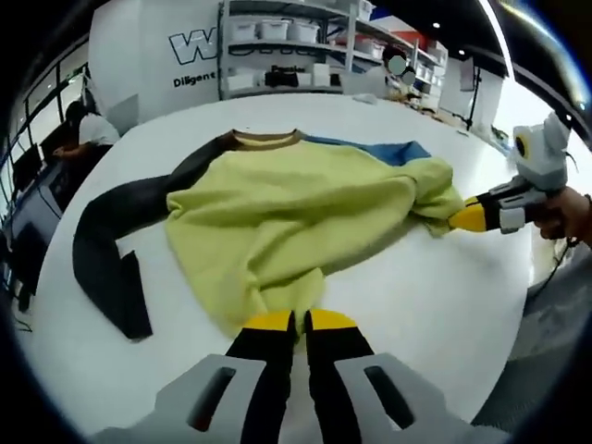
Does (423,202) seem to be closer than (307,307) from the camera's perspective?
No

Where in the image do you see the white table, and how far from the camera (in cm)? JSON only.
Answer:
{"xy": [436, 296], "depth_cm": 13.5}

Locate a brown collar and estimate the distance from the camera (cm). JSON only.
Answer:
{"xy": [265, 139], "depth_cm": 33.1}

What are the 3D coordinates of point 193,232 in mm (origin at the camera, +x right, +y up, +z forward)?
(-101, -10, 167)

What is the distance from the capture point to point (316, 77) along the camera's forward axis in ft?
6.266

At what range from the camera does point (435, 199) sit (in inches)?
7.41

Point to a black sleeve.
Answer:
(102,251)

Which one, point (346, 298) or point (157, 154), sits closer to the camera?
point (346, 298)

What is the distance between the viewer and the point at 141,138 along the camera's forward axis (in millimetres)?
439

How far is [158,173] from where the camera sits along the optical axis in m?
0.260

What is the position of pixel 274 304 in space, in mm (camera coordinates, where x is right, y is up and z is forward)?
(-19, -59, 131)

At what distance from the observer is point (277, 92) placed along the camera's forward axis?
2017mm

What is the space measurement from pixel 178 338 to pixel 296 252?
0.383ft

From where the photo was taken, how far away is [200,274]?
138mm

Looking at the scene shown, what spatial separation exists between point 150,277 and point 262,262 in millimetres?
108

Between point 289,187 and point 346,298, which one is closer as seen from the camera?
point 346,298

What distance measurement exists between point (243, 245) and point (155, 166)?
27.6cm

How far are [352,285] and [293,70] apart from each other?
297.9cm

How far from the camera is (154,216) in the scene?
17.8 cm

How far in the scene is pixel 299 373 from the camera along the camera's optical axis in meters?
0.096
